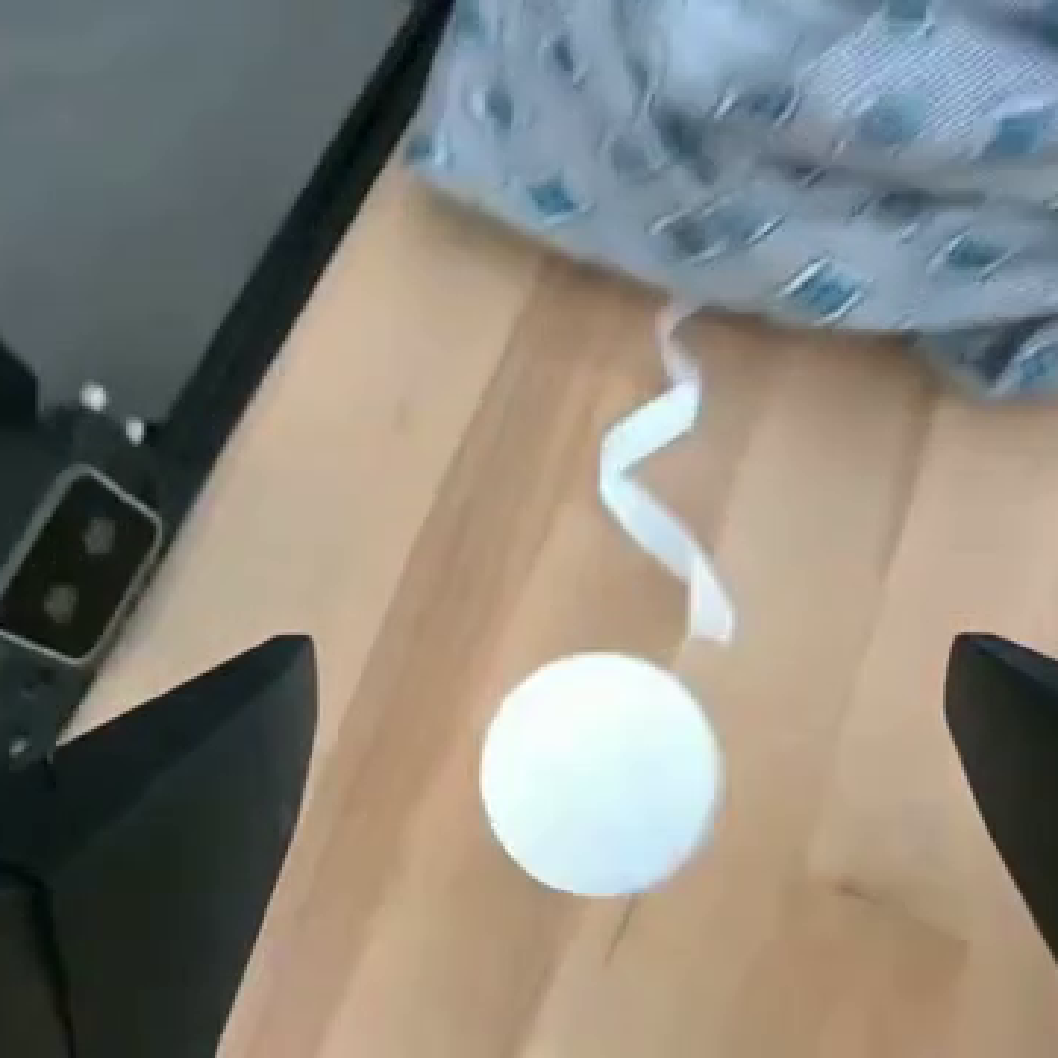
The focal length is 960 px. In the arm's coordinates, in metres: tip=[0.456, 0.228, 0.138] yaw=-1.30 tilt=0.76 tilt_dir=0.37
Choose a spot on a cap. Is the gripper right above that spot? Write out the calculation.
Cap: pixel (598, 771)
Going straight down, the gripper lands at: (662, 803)
Error right in the image: about -0.014 m
Error up in the image: about 0.007 m
Image right, in the arm's axes = (cos(yaw), sin(yaw)) = (cos(-1.30), sin(-1.30)) = (0.267, -0.964)
Image up, in the arm's axes = (-sin(yaw), cos(yaw)) = (0.964, 0.267)
Move = error right * image right + error up * image up = -0.014 * (0.267, -0.964) + 0.007 * (0.964, 0.267) = (0.003, 0.015) m
New position = tip + move = (0.456, 0.228) + (0.003, 0.015) = (0.459, 0.243) m
Length of the move = sqrt(0.003^2 + 0.015^2) = 0.015 m
Lined up (within 0.02 m)? 0.015 < 0.02, so yes
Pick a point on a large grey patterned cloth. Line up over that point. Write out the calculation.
Large grey patterned cloth: pixel (959, 177)
Going straight down, the gripper lands at: (662, 803)
Error right in the image: about 0.077 m
Error up in the image: about 0.147 m
Image right, in the arm's axes = (cos(yaw), sin(yaw)) = (cos(-1.30), sin(-1.30)) = (0.267, -0.964)
Image up, in the arm's axes = (-sin(yaw), cos(yaw)) = (0.964, 0.267)
Move = error right * image right + error up * image up = 0.077 * (0.267, -0.964) + 0.147 * (0.964, 0.267) = (0.162, -0.035) m
New position = tip + move = (0.456, 0.228) + (0.162, -0.035) = (0.618, 0.193) m
Length of the move = sqrt(0.162^2 + (-0.035)^2) = 0.166 m
Lined up before moving (within 0.02 m)? 0.166 >= 0.02, so no
